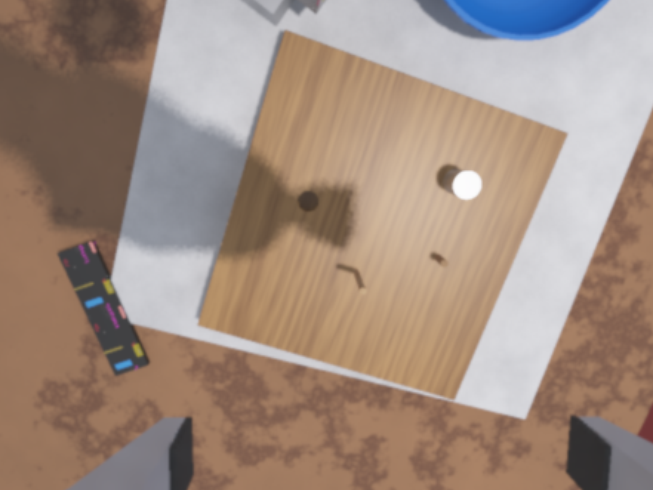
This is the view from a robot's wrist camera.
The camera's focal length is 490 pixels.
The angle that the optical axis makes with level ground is 78 degrees.
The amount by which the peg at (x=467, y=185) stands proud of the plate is 0.9 in.
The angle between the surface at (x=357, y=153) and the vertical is 90 degrees.
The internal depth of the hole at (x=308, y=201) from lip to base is 0.4 in.
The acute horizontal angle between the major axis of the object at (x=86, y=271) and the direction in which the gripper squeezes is 71 degrees.
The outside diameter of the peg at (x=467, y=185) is 0.7 in.
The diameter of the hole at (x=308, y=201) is 0.5 in.
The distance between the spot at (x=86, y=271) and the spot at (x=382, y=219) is 8.1 in.
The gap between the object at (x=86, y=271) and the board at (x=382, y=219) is 1.9 in.
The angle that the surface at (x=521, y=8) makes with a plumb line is 56 degrees.
